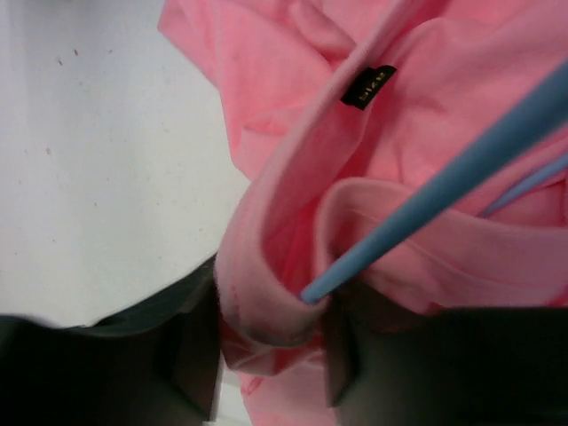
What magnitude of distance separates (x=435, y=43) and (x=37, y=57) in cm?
35.4

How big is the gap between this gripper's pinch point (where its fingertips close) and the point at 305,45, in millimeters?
97

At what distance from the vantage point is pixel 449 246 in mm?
126

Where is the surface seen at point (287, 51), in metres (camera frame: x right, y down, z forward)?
(0.000, -0.078, 0.161)

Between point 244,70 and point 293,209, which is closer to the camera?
point 293,209

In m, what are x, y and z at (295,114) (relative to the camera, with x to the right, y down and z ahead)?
(0.004, -0.048, 0.162)

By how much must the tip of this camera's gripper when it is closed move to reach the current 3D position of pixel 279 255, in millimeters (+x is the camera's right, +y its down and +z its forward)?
(3, -3, -20)

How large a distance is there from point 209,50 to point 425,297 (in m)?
0.17

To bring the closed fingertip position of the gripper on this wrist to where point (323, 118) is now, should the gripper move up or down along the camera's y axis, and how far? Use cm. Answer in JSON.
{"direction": "up", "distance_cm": 5.2}

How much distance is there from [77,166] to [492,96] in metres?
0.33

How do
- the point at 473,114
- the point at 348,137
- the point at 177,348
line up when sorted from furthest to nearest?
the point at 348,137 > the point at 473,114 > the point at 177,348

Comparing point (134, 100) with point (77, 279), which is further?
point (77, 279)

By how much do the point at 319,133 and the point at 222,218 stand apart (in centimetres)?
12.7

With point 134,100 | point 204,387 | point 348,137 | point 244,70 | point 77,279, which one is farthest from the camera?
point 77,279

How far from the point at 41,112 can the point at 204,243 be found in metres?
0.23

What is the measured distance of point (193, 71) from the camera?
224 millimetres

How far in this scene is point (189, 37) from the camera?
0.20 m

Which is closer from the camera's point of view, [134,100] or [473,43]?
[473,43]

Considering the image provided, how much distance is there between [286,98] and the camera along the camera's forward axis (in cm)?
16.7

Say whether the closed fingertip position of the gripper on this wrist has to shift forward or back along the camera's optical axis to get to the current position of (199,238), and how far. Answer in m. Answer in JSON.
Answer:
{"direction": "forward", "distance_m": 0.104}

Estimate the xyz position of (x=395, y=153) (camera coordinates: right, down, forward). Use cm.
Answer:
(4.3, -2.6, 13.7)

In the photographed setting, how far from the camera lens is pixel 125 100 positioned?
0.867 ft

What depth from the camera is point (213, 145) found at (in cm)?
22.8

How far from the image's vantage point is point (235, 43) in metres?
0.17

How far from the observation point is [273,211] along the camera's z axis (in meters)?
0.12

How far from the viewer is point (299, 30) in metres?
0.16

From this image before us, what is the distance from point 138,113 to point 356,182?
20.0cm
